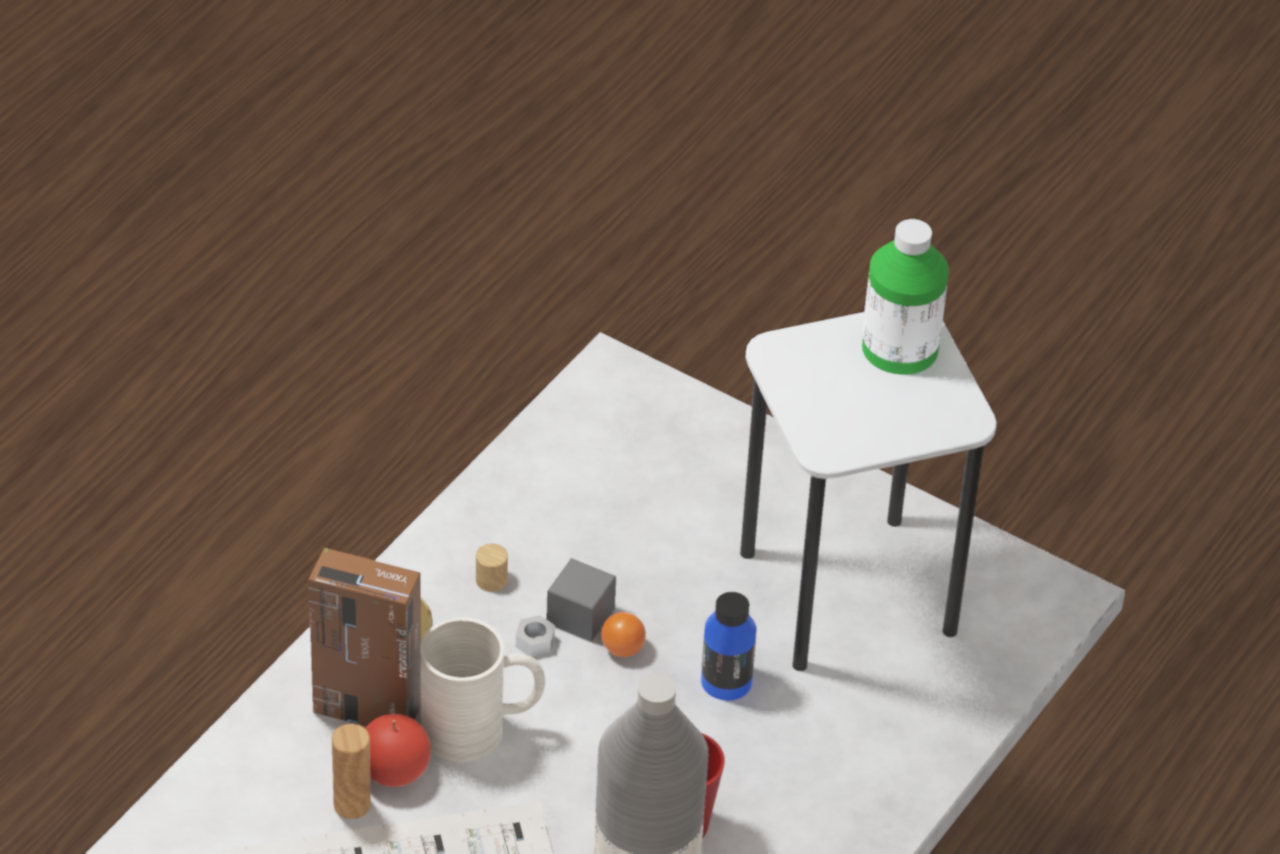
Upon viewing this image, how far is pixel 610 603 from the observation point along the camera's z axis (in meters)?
3.555

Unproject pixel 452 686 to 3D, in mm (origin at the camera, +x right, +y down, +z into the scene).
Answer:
(-159, 221, 3372)

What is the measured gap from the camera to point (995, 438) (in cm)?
462.9

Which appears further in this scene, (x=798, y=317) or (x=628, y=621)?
(x=798, y=317)

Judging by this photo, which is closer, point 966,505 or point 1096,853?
point 966,505

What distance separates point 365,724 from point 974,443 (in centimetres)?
58.7

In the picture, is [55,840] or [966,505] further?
[55,840]

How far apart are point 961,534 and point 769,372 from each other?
8.92 inches

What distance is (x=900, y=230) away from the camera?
3348 millimetres

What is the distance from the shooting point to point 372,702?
11.287 ft

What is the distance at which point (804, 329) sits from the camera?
11.342 feet

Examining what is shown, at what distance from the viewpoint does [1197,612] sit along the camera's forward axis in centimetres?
444.8

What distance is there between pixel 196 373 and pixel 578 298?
47.0 cm

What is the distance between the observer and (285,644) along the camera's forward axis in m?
4.365

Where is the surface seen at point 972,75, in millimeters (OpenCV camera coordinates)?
(426, -451, 5085)

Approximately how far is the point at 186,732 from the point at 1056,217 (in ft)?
4.338

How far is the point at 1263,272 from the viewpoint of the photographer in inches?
190.76
